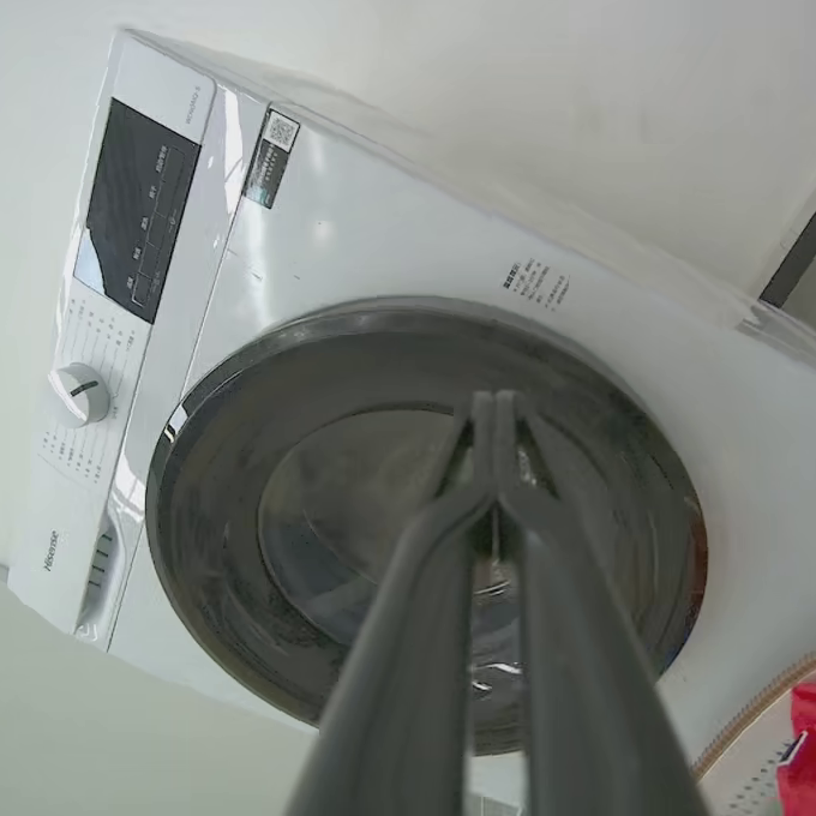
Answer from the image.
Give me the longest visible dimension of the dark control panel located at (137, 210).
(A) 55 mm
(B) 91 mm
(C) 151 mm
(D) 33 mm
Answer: C
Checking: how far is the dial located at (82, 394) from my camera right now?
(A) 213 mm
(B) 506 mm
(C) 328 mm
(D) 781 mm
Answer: B
